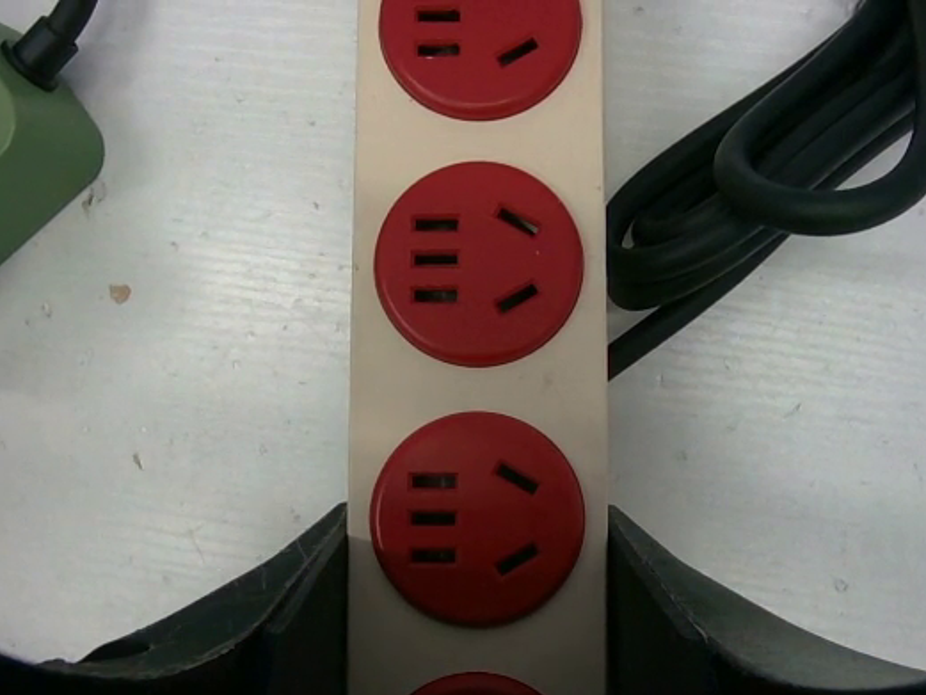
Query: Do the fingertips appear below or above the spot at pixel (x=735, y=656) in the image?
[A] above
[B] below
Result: A
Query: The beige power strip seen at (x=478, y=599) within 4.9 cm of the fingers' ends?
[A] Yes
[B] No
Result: A
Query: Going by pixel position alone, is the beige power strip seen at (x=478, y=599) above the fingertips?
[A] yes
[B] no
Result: B
